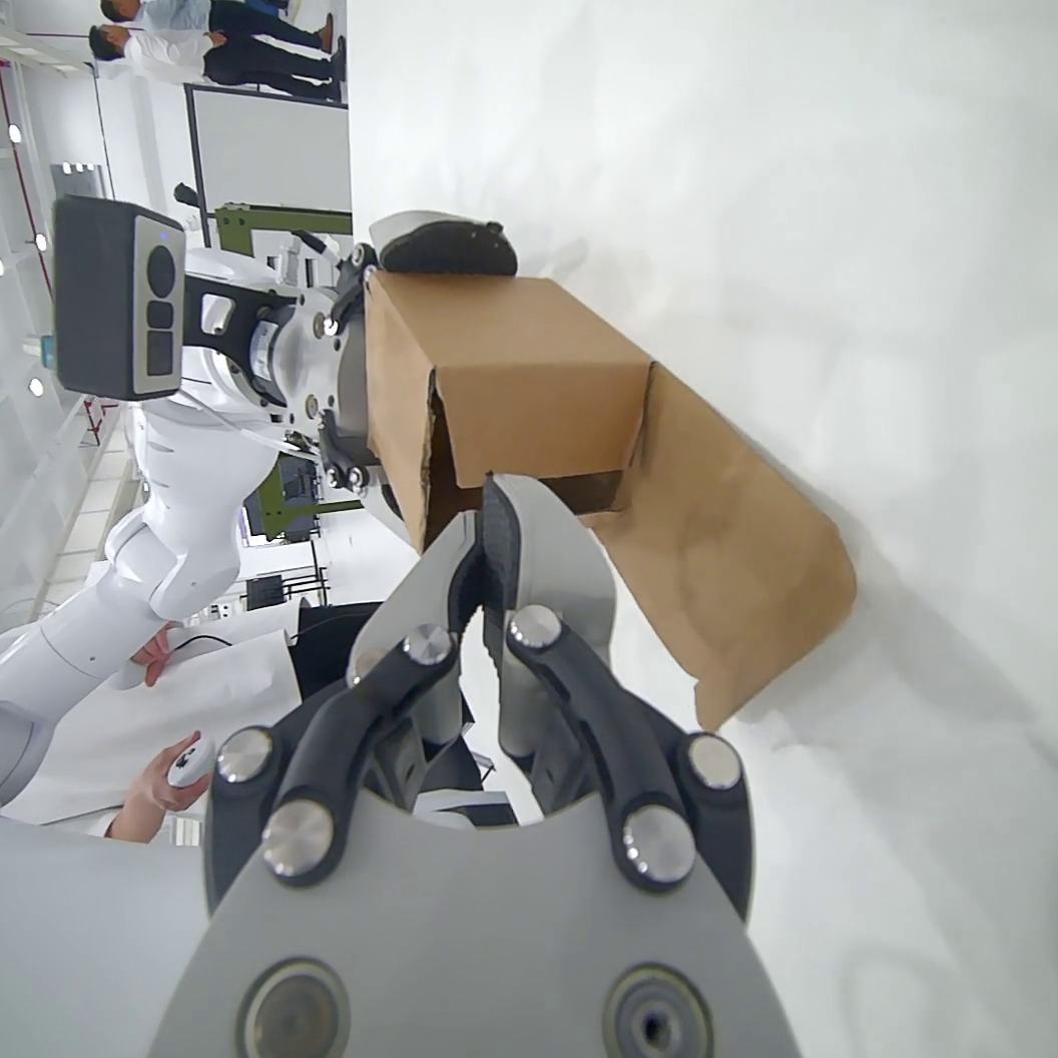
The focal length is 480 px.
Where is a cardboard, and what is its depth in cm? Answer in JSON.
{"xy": [484, 376], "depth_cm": 13.9}
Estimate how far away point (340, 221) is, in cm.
90.4
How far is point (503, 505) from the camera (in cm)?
10.9
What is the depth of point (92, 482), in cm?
519.0
